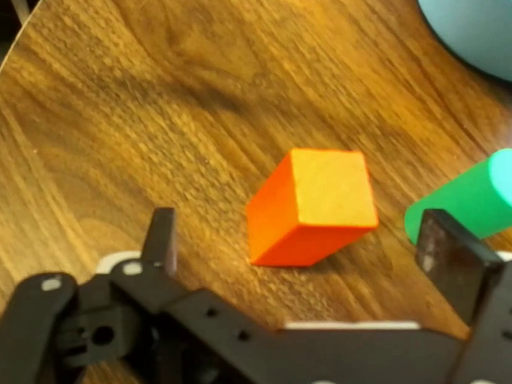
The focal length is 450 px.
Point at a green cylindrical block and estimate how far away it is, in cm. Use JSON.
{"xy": [501, 194], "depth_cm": 17.7}
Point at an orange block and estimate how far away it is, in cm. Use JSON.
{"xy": [310, 209], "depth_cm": 15.6}
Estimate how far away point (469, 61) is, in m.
0.285
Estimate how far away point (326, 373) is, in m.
0.073
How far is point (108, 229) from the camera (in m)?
0.200
